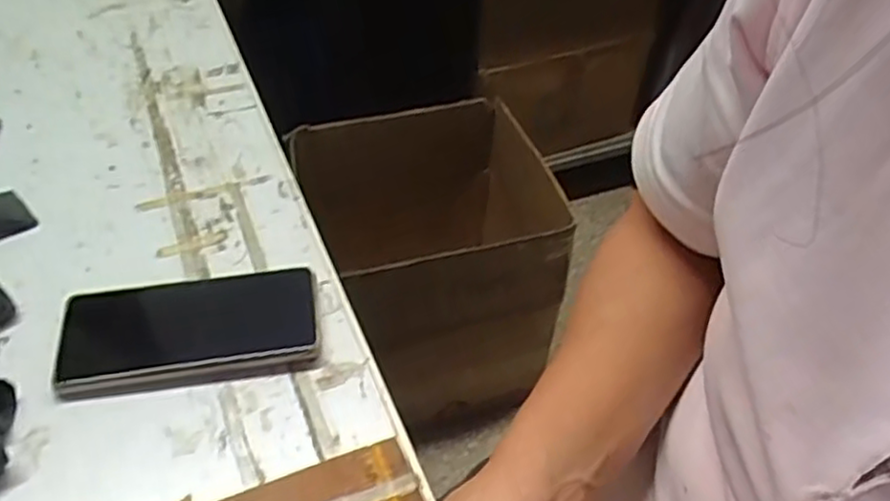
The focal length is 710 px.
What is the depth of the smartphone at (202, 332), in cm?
46.1
